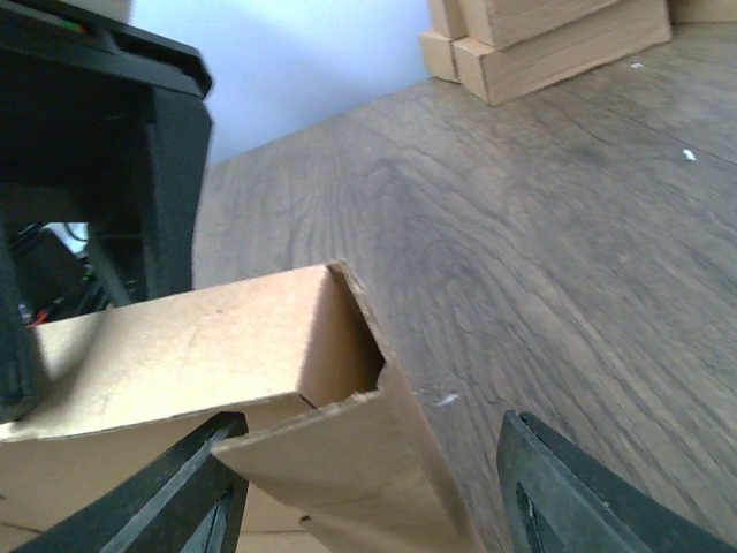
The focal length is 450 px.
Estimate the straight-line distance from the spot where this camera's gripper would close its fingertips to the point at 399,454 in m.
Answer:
0.02

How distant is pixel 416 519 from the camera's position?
97 millimetres

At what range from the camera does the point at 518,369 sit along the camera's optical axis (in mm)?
211

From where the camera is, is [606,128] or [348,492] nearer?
[348,492]

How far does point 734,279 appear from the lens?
0.682 ft

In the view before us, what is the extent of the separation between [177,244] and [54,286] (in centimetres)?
36.6

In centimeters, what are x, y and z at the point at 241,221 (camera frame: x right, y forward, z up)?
(-12.5, 45.0, 5.5)

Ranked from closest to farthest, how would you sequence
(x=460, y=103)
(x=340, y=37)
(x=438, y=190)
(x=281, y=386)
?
(x=281, y=386), (x=438, y=190), (x=460, y=103), (x=340, y=37)

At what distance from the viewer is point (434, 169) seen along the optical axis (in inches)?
15.54

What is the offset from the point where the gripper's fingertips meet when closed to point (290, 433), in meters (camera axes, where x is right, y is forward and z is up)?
(-0.014, -0.024, 0.009)

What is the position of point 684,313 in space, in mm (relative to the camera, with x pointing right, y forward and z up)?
(145, 203, -17)

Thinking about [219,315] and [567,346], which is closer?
[219,315]

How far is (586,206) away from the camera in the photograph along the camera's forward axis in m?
0.29

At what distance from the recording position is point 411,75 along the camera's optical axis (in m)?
0.66

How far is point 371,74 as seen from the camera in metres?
0.65

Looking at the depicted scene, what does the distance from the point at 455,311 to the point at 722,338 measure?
0.12 m

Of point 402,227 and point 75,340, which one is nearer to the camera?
point 75,340

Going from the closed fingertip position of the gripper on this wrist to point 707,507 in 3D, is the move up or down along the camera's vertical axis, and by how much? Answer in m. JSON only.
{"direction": "down", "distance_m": 0.041}

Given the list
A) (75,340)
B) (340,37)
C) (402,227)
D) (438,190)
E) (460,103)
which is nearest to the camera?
(75,340)

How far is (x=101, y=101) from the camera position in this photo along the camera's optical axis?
0.12m

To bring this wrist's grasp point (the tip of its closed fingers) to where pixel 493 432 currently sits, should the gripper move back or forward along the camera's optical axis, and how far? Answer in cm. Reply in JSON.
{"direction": "forward", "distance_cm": 9.6}

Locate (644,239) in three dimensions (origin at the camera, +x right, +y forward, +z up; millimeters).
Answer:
(154, 247, 21)

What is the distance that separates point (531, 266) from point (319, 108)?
0.50 metres

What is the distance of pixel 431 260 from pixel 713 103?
24.5 centimetres

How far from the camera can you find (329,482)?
0.08 meters

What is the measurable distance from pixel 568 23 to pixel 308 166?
0.967 ft

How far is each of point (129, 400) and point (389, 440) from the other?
0.05m
